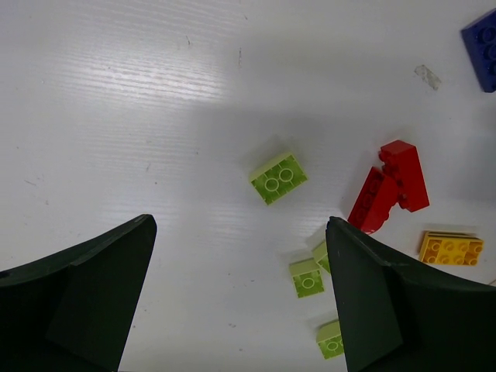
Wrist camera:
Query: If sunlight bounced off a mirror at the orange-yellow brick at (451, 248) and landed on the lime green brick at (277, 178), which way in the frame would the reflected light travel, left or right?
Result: left
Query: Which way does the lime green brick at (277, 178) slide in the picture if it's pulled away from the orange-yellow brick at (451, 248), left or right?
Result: left
